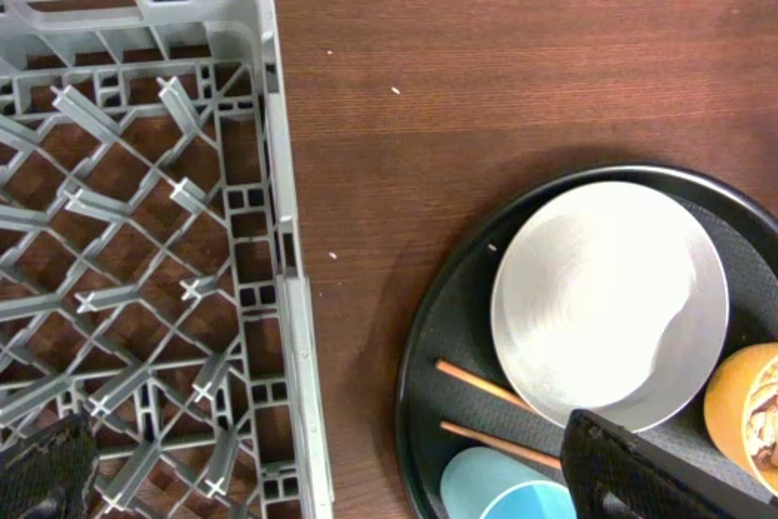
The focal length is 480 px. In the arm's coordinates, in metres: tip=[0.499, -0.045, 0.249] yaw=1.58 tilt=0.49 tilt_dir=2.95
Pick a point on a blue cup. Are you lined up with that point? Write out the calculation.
Blue cup: at (537, 509)
Spot straight below the gripper: (300, 340)
Offset right in the image: about 0.152 m
Offset up in the image: about -0.113 m
Image right, in the arm's axes = (cos(yaw), sin(yaw)) = (cos(1.58), sin(1.58)) = (-0.009, 1.000)
Image up, in the arm's axes = (-sin(yaw), cos(yaw)) = (-1.000, -0.009)
Move = offset right * image right + offset up * image up = 0.152 * (-0.009, 1.000) + (-0.113) * (-1.000, -0.009) = (0.112, 0.153) m
New position = tip + move = (0.499, -0.045) + (0.112, 0.153) = (0.611, 0.108) m
Length of the move = sqrt(0.112^2 + 0.153^2) = 0.190 m
Lined up (within 0.02 m)? 0.190 >= 0.02, so no
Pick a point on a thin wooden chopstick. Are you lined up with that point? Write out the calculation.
Thin wooden chopstick: at (541, 457)
Spot straight below the gripper: (300, 340)
Offset right in the image: about 0.187 m
Offset up in the image: about -0.103 m
Image right, in the arm's axes = (cos(yaw), sin(yaw)) = (cos(1.58), sin(1.58)) = (-0.009, 1.000)
Image up, in the arm's axes = (-sin(yaw), cos(yaw)) = (-1.000, -0.009)
Move = offset right * image right + offset up * image up = 0.187 * (-0.009, 1.000) + (-0.103) * (-1.000, -0.009) = (0.101, 0.188) m
New position = tip + move = (0.499, -0.045) + (0.101, 0.188) = (0.600, 0.143) m
Length of the move = sqrt(0.101^2 + 0.188^2) = 0.213 m
Lined up (within 0.02 m)? 0.213 >= 0.02, so no
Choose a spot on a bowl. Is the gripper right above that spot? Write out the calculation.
Bowl: at (609, 297)
Spot straight below the gripper: (300, 340)
Offset right in the image: about 0.240 m
Offset up in the image: about 0.020 m
Image right, in the arm's axes = (cos(yaw), sin(yaw)) = (cos(1.58), sin(1.58)) = (-0.009, 1.000)
Image up, in the arm's axes = (-sin(yaw), cos(yaw)) = (-1.000, -0.009)
Move = offset right * image right + offset up * image up = 0.240 * (-0.009, 1.000) + 0.020 * (-1.000, -0.009) = (-0.022, 0.240) m
New position = tip + move = (0.499, -0.045) + (-0.022, 0.240) = (0.477, 0.195) m
Length of the move = sqrt((-0.022)^2 + 0.240^2) = 0.241 m
Lined up (within 0.02 m)? 0.241 >= 0.02, so no
